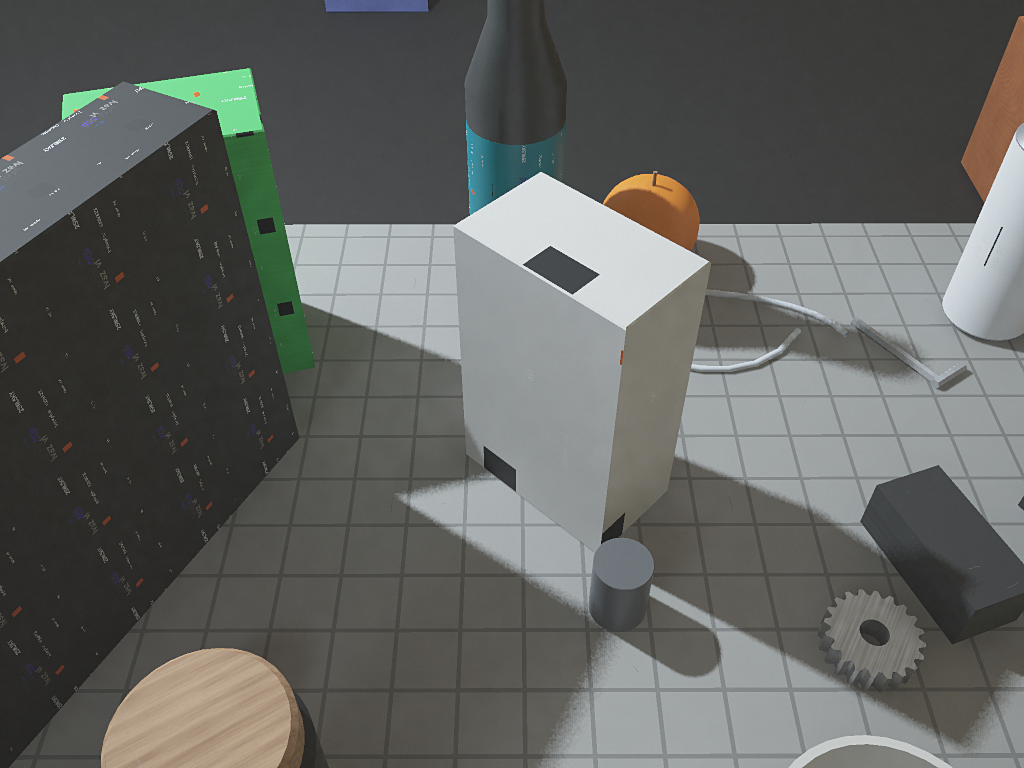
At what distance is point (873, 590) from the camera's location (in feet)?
1.57

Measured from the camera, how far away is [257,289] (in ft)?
1.52

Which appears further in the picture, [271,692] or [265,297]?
[265,297]

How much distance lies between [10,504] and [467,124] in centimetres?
32.9

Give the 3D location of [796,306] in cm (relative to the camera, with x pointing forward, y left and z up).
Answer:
(62.1, -18.6, 5.1)

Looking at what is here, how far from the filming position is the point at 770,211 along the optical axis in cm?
174.5

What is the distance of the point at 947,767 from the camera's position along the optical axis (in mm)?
307

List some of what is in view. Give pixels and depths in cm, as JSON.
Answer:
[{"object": "box", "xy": [574, 353], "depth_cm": 41.0}, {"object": "block", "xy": [946, 553], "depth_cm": 45.7}]

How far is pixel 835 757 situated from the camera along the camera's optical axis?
0.32m

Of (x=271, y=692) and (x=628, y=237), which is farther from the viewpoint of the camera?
(x=628, y=237)

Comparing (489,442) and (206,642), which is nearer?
(206,642)

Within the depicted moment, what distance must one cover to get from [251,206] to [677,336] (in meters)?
0.23

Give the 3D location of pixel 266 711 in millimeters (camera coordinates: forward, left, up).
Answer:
(286, 74, -99)

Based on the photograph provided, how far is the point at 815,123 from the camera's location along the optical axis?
6.400 ft

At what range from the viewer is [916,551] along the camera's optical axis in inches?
18.40

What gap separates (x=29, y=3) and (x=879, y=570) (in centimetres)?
251.8

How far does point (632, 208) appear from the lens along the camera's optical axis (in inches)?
23.96

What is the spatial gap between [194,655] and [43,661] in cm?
16.0
